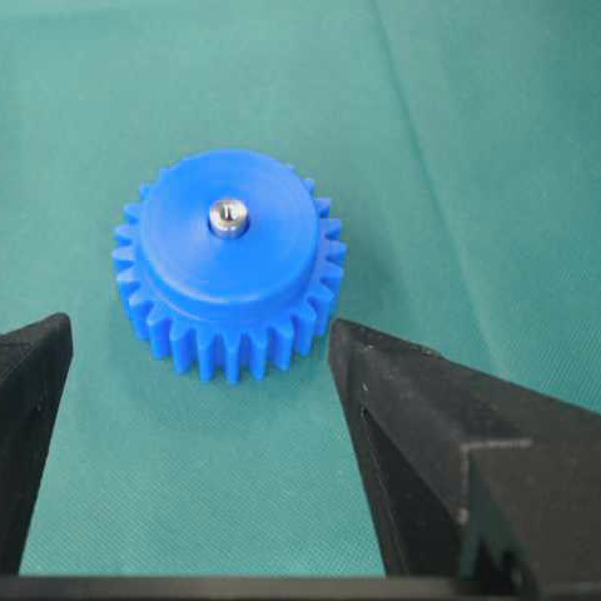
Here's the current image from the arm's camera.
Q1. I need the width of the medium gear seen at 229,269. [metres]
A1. 0.079

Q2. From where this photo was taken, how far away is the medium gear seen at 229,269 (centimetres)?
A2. 25.7

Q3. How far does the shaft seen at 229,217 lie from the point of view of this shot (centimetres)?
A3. 26.0

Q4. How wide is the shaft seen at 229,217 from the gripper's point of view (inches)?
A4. 0.5

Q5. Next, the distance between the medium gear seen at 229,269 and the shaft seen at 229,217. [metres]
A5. 0.017

